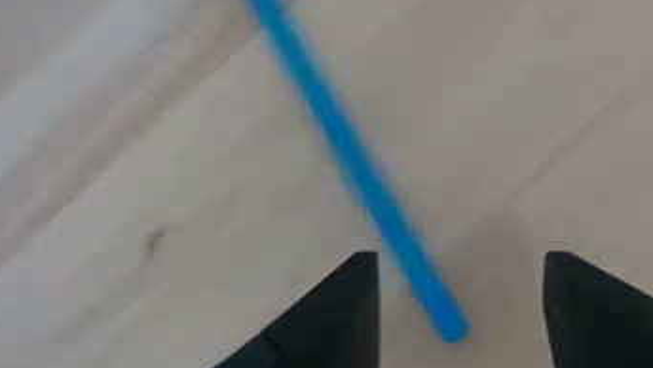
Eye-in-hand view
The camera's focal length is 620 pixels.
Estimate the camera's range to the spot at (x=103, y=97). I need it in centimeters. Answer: About 21.5 centimeters from the camera.
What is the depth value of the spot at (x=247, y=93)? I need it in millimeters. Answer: Close to 202 millimeters.
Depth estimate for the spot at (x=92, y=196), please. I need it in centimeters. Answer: Somewhere near 20.8 centimeters.
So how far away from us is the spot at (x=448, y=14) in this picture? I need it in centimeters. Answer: Looks like 19.1 centimeters.
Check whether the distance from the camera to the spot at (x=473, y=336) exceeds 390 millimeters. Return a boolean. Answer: false
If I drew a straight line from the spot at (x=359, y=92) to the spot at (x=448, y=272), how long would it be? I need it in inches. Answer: ~2.5 inches
